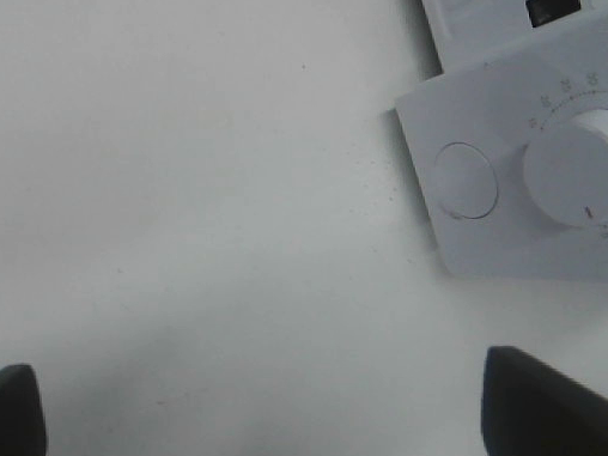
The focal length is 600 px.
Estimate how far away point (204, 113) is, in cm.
25.2
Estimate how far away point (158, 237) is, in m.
0.24
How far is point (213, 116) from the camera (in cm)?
25.4
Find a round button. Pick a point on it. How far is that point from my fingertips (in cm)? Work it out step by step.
Where the fingertips would meet: pixel (255, 397), depth: about 12.0 cm
Round button: pixel (466, 180), depth: about 25.2 cm
Forward = object depth - fingertip depth = 25.2 - 12.0 = 13.2 cm
Right of the fingertips: about 8.9 cm
Down from the fingertips: about -5.7 cm
Straight-line distance = sqrt(forward^2 + right^2 + down^2) = sqrt(13.2^2 + 8.9^2 + (-5.7)^2) = 16.9 cm
